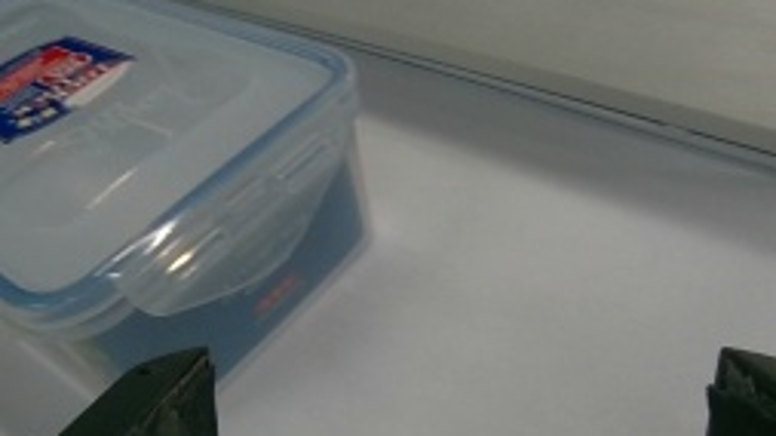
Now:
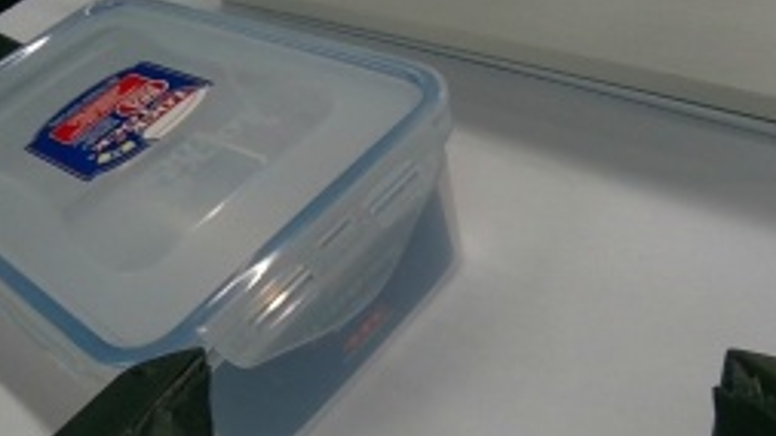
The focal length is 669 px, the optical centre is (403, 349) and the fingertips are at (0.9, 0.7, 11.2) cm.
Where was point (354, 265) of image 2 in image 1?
[263, 227]
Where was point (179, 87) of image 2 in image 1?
[102, 61]
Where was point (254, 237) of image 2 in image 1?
[168, 196]
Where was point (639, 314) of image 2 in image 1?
[535, 290]
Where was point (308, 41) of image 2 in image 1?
[228, 24]
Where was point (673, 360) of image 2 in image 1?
[578, 342]
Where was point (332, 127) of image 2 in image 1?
[246, 100]
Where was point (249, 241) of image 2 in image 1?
[163, 200]
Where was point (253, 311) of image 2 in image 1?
[164, 262]
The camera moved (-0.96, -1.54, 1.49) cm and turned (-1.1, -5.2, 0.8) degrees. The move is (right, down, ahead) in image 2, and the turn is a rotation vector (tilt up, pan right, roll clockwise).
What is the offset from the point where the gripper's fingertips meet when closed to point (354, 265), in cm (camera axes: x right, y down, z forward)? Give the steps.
Same point in image 1: (263, 227)
Lens distortion: small
Corrected for the turn = (263, 227) rotated by (1.1, 5.2, -0.8) degrees = (323, 217)
Disparity in y = 217 − 265 = -48 px
Pixels from centre = 217 − 349 = -132 px
Depth = (focal length × move down − pixels from centre × move ahead) ÷ disparity = (669 × (-1.54) − (-132) × 1.49) ÷ (-48) = (-1030.26 − (-196.68)) ÷ (-48) = -833.58 ÷ (-48) = 17.4 cm
Right of the camera = (x − centre x) × depth ÷ focal length = (354 − 403) × 17.4 ÷ 669 = -1.3 cm
Down from the camera = (y − centre y) × depth ÷ focal length = (265 − 349) × 17.4 ÷ 669 = -2.2 cm
Offset = (right, down, depth) − fingertips = (-1.3, -2.2, 17.4) − (0.9, 0.7, 11.2) = (-2.2, -2.9, 6.2) cm
Between the fingers? no
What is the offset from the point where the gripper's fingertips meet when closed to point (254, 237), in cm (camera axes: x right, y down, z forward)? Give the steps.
Same point in image 1: (168, 196)
Lens distortion: small
Corrected for the turn = (168, 196) rotated by (1.1, 5.2, -0.8) degrees = (231, 190)
Disparity in y = 190 − 237 = -47 px
Pixels from centre = 190 − 349 = -159 px
Depth = (focal length × move down − pixels from centre × move ahead) ÷ disparity = (669 × (-1.54) − (-159) × 1.49) ÷ (-47) = (-1030.26 − (-236.91)) ÷ (-47) = -793.35 ÷ (-47) = 16.9 cm
Right of the camera = (x − centre x) × depth ÷ focal length = (254 − 403) × 16.9 ÷ 669 = -3.8 cm
Down from the camera = (y − centre y) × depth ÷ focal length = (237 − 349) × 16.9 ÷ 669 = -2.8 cm
Offset = (right, down, depth) − fingertips = (-3.8, -2.8, 16.9) − (0.9, 0.7, 11.2) = (-4.7, -3.5, 5.7) cm
Between the fingers? no
